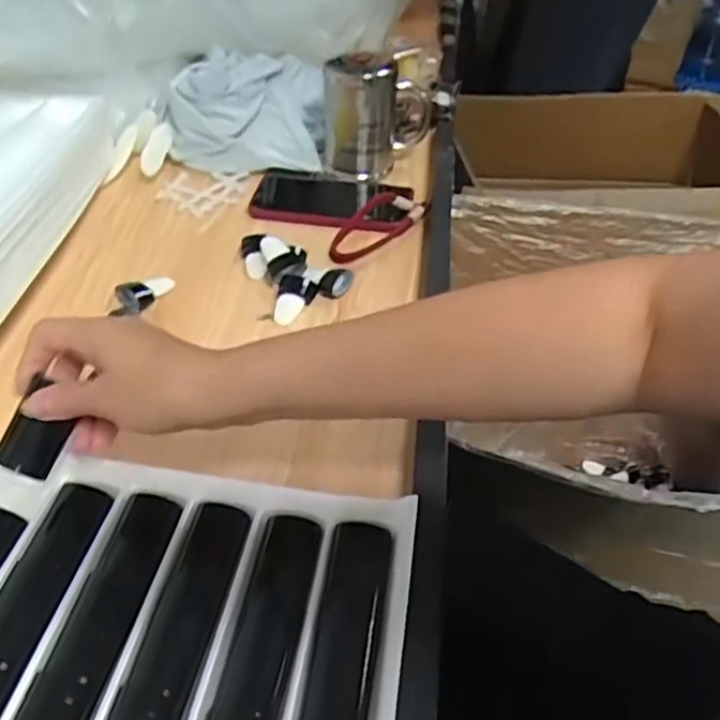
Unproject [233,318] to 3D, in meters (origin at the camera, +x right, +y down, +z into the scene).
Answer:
(-0.112, -0.037, 0.611)

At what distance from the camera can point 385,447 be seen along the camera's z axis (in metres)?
0.474

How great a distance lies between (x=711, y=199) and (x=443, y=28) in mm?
530

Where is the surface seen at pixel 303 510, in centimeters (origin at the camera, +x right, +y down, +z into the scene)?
(-3.5, 9.4, 43.5)

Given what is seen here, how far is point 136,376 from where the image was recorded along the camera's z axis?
0.372 meters

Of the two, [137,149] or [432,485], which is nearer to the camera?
[432,485]

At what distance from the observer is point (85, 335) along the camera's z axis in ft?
1.261

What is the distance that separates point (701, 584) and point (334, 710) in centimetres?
42.4

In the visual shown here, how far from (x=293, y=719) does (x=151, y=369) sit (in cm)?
19.2

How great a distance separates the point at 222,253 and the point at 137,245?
8.4cm

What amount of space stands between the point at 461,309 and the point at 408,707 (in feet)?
0.673

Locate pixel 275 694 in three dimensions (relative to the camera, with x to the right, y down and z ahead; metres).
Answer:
(-0.043, 0.171, 0.356)

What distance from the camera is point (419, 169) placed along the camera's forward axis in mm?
778

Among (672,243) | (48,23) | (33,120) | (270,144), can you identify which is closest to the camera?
(48,23)

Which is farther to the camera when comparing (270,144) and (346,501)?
(270,144)

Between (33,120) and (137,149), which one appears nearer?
(33,120)

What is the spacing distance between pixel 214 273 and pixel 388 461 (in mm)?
277

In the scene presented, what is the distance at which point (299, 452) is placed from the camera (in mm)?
478

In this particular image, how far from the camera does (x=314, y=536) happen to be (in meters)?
0.422

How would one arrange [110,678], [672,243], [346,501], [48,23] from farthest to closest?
1. [672,243]
2. [48,23]
3. [346,501]
4. [110,678]

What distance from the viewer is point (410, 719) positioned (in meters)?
0.351

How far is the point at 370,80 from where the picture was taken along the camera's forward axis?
0.717 metres

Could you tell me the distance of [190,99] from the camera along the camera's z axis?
2.564ft
